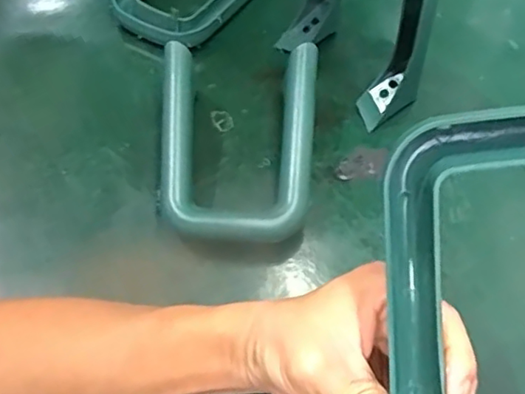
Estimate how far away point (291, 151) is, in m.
0.42
